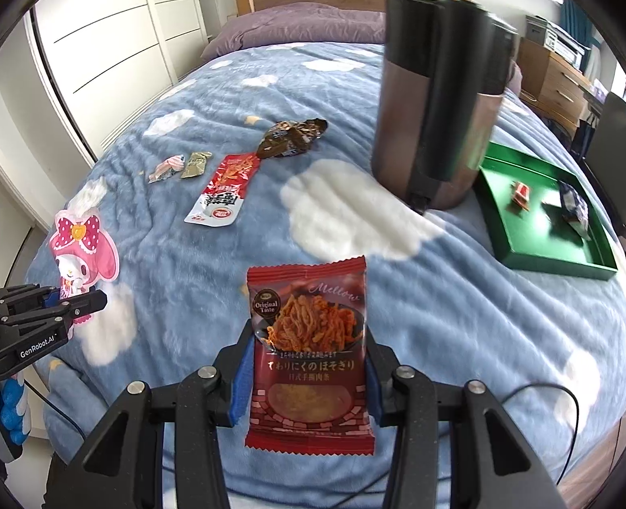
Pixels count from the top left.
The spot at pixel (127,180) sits 14 inches from the camera.
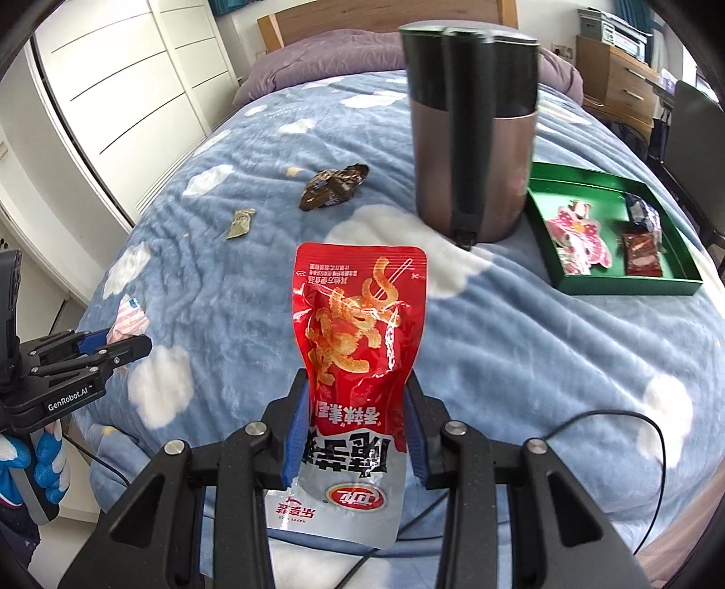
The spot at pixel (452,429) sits 3 inches from the camera.
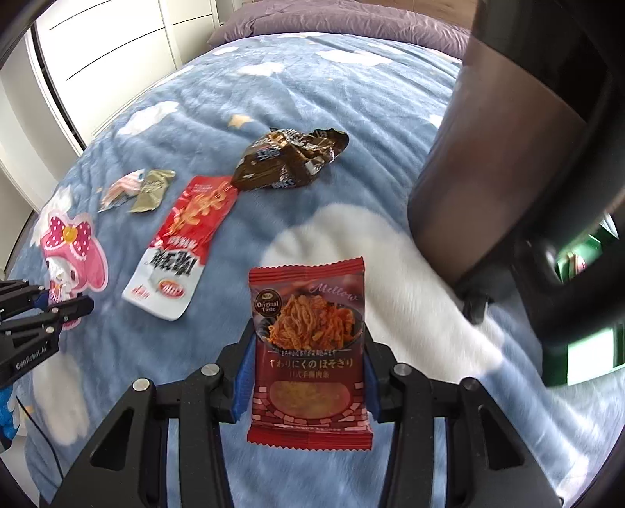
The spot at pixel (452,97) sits 4 inches from the camera.
